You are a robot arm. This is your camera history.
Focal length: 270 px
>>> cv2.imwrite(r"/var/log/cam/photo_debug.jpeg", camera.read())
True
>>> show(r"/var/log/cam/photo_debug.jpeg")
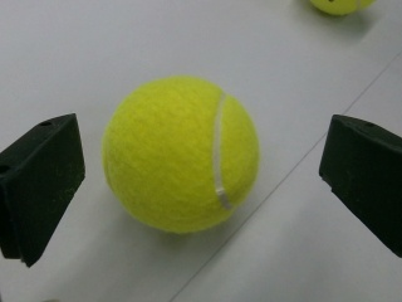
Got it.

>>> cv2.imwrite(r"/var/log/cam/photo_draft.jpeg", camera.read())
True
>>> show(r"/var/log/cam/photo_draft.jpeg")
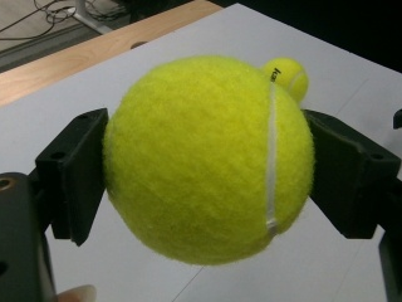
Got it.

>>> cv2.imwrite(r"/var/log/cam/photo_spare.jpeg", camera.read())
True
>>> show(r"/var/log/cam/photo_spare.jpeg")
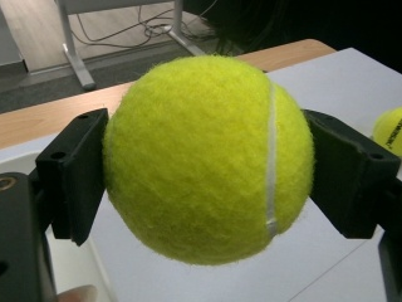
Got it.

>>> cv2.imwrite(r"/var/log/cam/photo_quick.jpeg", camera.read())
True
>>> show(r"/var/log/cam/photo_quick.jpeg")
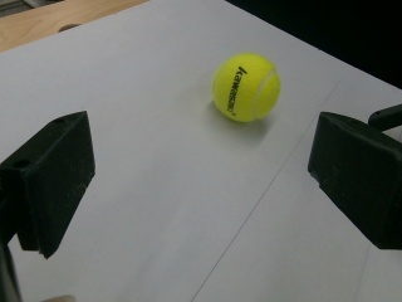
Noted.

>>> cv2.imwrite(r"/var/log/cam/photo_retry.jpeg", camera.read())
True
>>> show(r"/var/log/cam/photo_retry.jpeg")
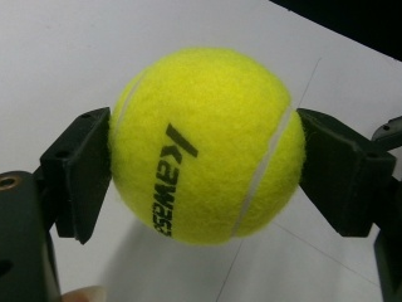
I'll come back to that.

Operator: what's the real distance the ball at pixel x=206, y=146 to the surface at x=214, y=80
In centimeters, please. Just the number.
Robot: 1.9
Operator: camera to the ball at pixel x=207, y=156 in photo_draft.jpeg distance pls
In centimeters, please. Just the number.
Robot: 7.0
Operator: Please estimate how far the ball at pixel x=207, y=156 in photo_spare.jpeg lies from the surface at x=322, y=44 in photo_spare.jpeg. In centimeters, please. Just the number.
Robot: 73.7
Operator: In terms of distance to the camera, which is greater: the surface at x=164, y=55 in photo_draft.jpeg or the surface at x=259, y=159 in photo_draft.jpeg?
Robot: surface at x=164, y=55 in photo_draft.jpeg
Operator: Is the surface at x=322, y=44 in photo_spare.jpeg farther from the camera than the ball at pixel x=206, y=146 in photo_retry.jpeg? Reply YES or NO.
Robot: YES
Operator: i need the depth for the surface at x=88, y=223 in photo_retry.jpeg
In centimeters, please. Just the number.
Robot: 8.3
